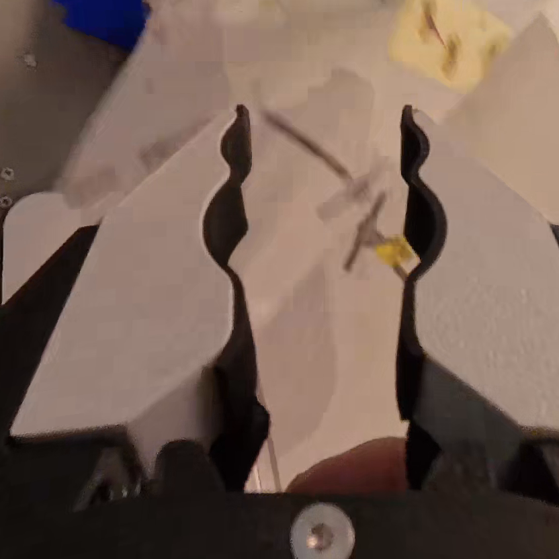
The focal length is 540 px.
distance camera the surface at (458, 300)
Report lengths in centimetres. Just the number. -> 7.9
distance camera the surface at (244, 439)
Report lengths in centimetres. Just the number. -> 22.7
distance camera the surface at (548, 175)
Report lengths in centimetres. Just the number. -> 23.9
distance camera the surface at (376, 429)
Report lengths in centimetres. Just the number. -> 23.0
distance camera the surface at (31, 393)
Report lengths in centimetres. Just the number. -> 7.3
